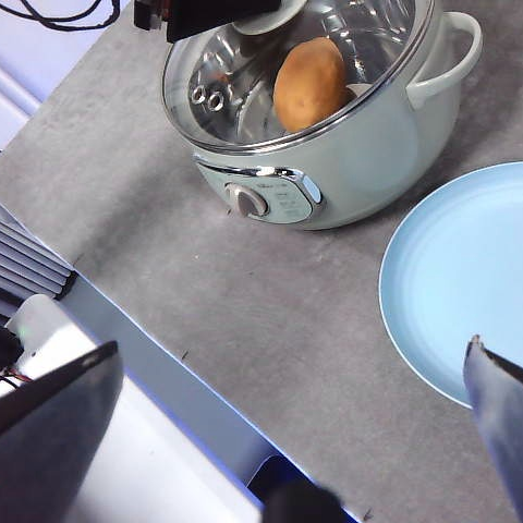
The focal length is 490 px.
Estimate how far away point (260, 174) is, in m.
0.38
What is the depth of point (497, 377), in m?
0.11
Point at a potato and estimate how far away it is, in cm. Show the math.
Pixel: (309, 86)
Edges: (274, 100), (343, 65)
Size in the image = sqrt((343 - 274)^2 + (100 - 65)^2) = 77 px
Physical size: about 6.8 cm
Distance from the camera = focal length * physical size / size in the image = 490 * 6.8 / 77 = 43.3 cm
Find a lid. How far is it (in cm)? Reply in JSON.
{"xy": [219, 75], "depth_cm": 47.8}
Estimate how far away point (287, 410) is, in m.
0.41
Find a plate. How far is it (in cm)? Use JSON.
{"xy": [515, 255], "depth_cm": 38.0}
